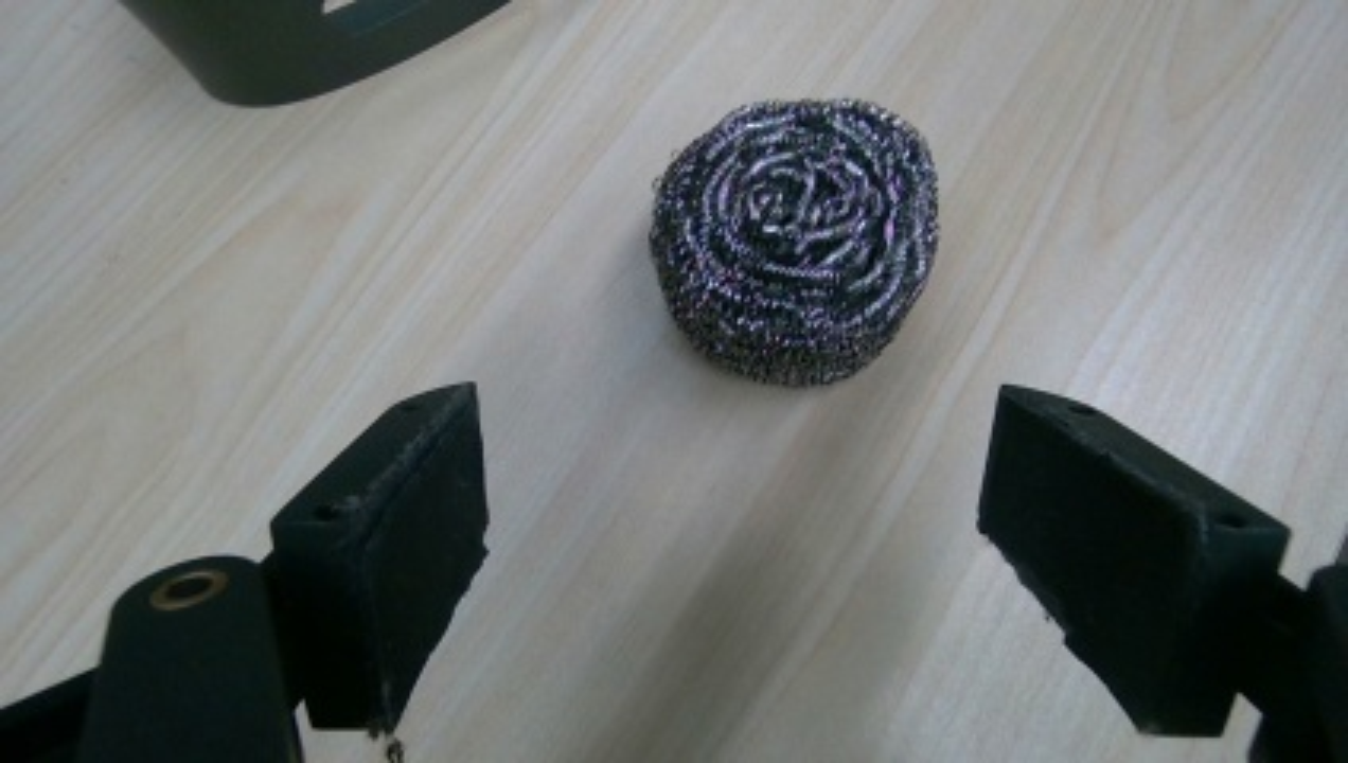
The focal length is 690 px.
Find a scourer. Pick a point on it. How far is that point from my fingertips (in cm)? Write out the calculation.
Where the fingertips would meet: at (733, 427), depth ~ 11.4 cm
Scourer: at (796, 240), depth ~ 12.7 cm
Ahead = object depth - fingertip depth = 12.7 - 11.4 = 1.3 cm
Right of the fingertips ~ 1.3 cm
Down from the fingertips ~ -3.4 cm
Straight-line distance = sqrt(ahead**2 + right**2 + down**2) = sqrt(1.3**2 + 1.3**2 + (-3.4)**2) = 3.9 cm
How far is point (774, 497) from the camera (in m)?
0.15
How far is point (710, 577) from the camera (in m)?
0.15
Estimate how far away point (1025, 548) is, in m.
0.09
